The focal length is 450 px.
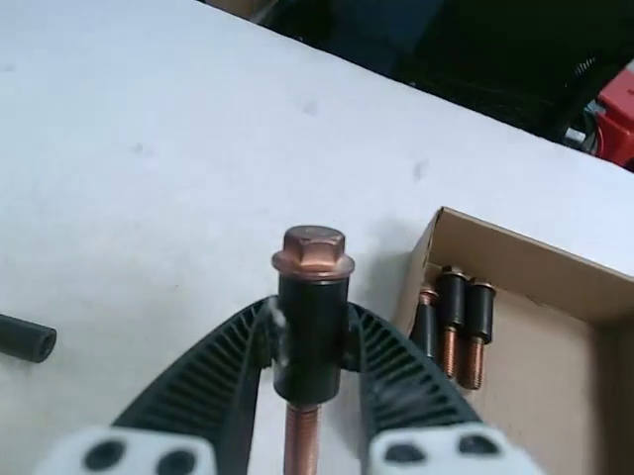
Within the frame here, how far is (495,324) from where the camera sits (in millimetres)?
296

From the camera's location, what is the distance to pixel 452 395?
91mm

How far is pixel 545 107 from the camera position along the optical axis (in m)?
0.634

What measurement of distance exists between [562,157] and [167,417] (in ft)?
1.432

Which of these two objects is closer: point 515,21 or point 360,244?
point 360,244

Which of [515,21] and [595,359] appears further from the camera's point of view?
[515,21]

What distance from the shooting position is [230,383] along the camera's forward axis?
9.3 centimetres

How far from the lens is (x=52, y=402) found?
0.221 m

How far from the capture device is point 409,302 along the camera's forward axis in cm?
26.4

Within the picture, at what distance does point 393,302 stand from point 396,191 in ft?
0.333

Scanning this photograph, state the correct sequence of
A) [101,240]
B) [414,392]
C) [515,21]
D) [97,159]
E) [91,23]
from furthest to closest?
[515,21], [91,23], [97,159], [101,240], [414,392]

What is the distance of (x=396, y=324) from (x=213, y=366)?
0.626 feet

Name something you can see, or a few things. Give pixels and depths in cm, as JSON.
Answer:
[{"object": "cardboard box", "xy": [534, 281], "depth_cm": 29.8}]

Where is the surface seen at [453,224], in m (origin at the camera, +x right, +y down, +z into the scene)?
(0.080, -0.009, 0.283)

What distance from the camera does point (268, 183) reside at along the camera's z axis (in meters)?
0.336

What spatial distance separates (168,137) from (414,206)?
198mm

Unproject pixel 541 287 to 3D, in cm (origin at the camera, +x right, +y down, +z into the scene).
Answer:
(14.4, 3.3, 30.0)

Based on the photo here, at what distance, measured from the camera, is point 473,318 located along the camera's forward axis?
279mm
